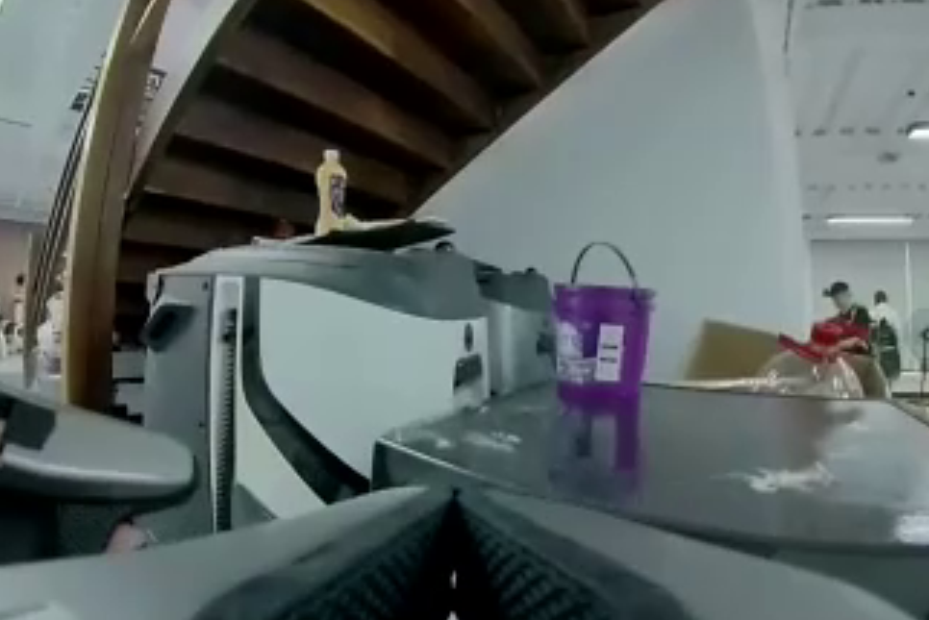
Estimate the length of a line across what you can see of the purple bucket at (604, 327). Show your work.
Actual size ~ 14.2 cm
Edges: (555, 327), (647, 327)
Size in the image = 647 - 555 = 92 px
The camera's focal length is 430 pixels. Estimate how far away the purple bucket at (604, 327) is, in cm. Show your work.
Distance = focal length * actual size / size in the image = 430 * 14.2 / 92 = 66.4 cm
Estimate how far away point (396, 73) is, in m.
1.441
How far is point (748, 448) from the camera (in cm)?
37.5
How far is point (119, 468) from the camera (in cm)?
11.5
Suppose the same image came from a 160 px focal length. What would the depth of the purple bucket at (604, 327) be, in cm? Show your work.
Distance = focal length * actual size / size in the image = 160 * 14.2 / 92 = 24.7 cm
